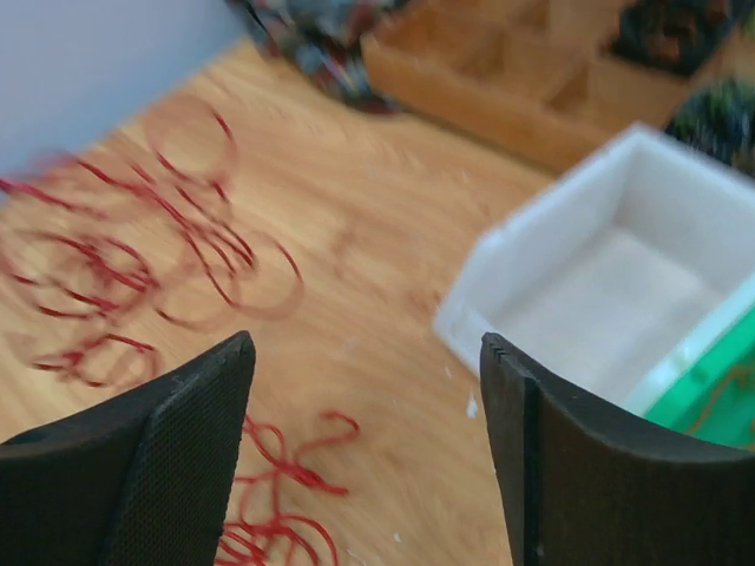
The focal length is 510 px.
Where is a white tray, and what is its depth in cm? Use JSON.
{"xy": [619, 271], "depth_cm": 35.3}
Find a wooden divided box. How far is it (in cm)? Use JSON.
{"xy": [505, 67], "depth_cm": 47.6}
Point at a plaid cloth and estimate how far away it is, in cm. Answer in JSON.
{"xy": [717, 123], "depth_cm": 33.9}
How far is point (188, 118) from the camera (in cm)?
53.3
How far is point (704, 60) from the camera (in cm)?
39.0
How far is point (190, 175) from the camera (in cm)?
47.9
